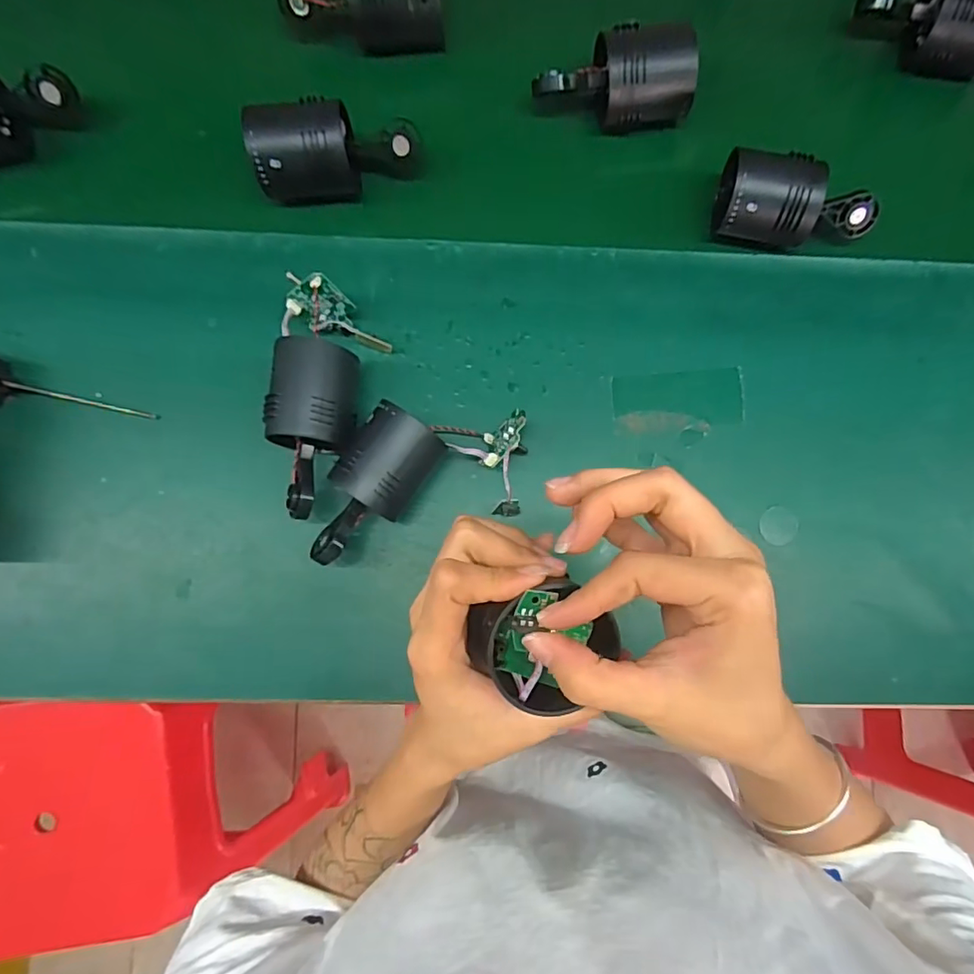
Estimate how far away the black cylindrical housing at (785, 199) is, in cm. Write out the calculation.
Endpoints: (717, 189), (877, 218)
Physical size ≈ 12.0 cm
Size in pixels = sqrt((877 - 717)^2 + (218 - 189)^2) = 163 px
Focal length ≈ 560 px
Distance from the camera = focal length * physical size / size in pixels = 560 * 12.0 / 163 = 41.2 cm
